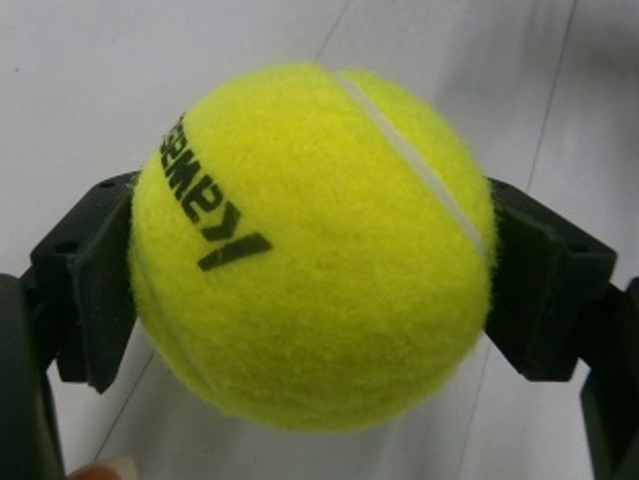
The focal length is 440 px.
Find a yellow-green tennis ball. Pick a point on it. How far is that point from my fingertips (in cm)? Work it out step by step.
Where the fingertips would meet: at (289, 222), depth ≈ 10.8 cm
Yellow-green tennis ball: at (313, 248), depth ≈ 4.9 cm
Forward = object depth - fingertip depth = 4.9 - 10.8 = -5.9 cm
Right of the fingertips ≈ 0.0 cm
Down from the fingertips ≈ 0.5 cm
Distance = sqrt(forward^2 + right^2 + down^2) = sqrt((-5.9)^2 + 0.0^2 + 0.5^2) = 5.9 cm
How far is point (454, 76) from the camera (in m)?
0.180
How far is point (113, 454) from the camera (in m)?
0.109
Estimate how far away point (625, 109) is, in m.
0.193
